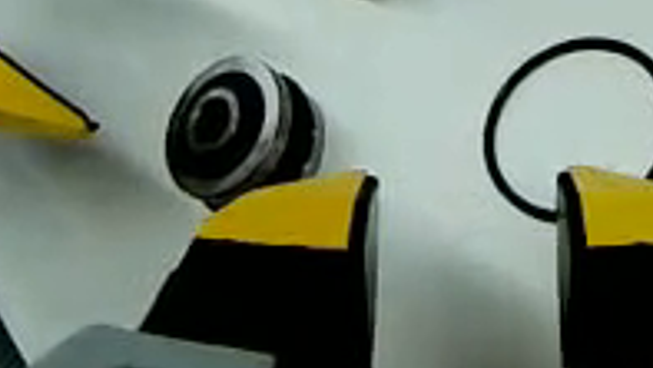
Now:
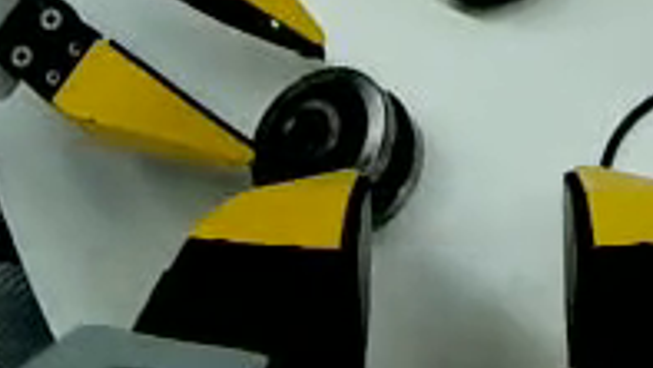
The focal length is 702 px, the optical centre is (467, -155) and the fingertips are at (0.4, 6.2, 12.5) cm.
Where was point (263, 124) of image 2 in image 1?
[174, 117]
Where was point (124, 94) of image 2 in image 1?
out of view
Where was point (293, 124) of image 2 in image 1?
[198, 115]
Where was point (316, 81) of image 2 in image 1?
[217, 70]
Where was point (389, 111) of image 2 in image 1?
[283, 91]
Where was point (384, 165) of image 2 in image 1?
[282, 144]
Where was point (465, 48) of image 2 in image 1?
[354, 27]
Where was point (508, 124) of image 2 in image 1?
[399, 96]
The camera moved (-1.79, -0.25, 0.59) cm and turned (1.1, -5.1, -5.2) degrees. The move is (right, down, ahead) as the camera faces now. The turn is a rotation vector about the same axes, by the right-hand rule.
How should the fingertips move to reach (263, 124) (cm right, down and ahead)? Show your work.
Same point in image 1: (174, 117)
Lens distortion: too large to triangulate
Estimated depth ~ 16.5 cm
Right of the camera ~ -5.2 cm
Down from the camera ~ 7.2 cm
Offset = (right, down, depth) - fingertips = (-5.2, 7.2, 16.5) - (0.4, 6.2, 12.5) = (-5.6, 1.0, 4.0) cm
Is that point where the fingertips would close? no
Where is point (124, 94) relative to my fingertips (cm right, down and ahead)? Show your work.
Same point in image 1: out of view, so can't triangulate
Estimated depth ~ 13.9 cm
Right of the camera ~ -7.8 cm
Down from the camera ~ 5.7 cm
Offset = (right, down, depth) - fingertips = (-7.8, 5.7, 13.9) - (0.4, 6.2, 12.5) = (-8.2, -0.5, 1.4) cm
Is that point where the fingertips would close? no
